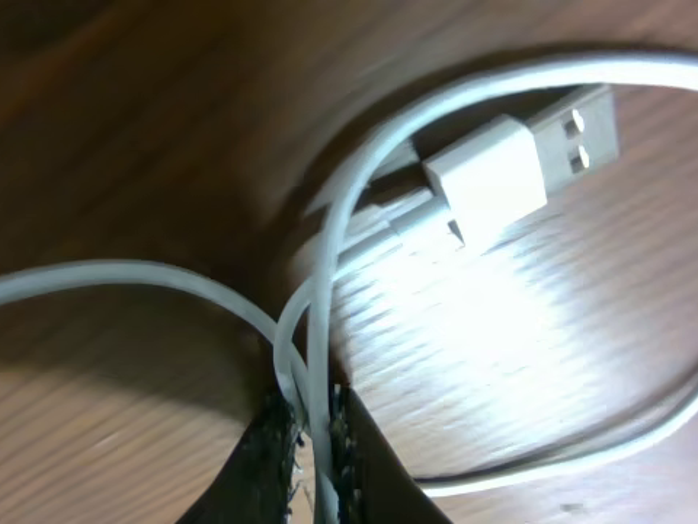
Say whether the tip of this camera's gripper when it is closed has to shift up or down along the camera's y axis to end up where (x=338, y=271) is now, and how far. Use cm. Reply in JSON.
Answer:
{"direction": "up", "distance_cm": 3.3}

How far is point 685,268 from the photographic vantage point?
0.092 metres

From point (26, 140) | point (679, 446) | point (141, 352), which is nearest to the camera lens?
point (26, 140)

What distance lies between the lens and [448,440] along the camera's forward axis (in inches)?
4.26

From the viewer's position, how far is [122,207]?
6.5 centimetres

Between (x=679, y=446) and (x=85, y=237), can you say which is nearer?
(x=85, y=237)

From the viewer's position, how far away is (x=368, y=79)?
2.46 inches

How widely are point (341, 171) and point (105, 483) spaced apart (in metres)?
0.085

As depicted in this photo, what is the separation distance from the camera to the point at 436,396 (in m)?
0.100

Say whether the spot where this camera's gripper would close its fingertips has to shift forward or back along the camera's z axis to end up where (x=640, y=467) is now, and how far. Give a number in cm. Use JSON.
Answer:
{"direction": "forward", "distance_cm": 3.3}

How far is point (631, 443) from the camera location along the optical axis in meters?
0.120

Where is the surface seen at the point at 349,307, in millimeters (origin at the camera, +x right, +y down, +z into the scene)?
(0, 8, 83)

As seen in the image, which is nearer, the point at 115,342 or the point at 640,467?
the point at 115,342

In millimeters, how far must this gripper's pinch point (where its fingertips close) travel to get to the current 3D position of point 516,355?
46

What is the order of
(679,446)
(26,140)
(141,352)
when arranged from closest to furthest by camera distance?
(26,140) < (141,352) < (679,446)

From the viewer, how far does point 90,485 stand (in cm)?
9.7

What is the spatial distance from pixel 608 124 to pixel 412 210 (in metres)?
0.031

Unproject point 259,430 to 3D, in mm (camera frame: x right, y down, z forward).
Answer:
(-15, 29, 80)

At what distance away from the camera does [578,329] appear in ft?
0.315

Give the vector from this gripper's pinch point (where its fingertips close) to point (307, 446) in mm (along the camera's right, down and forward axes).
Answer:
(1, 4, 4)

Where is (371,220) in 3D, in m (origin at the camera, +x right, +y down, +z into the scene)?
(0.003, -0.006, 0.074)

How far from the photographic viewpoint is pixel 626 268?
89 millimetres

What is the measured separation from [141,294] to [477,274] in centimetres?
5.7

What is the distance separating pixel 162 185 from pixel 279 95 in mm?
21

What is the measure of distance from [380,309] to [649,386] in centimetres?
6.7

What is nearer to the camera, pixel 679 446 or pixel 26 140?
pixel 26 140

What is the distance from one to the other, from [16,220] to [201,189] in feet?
0.089
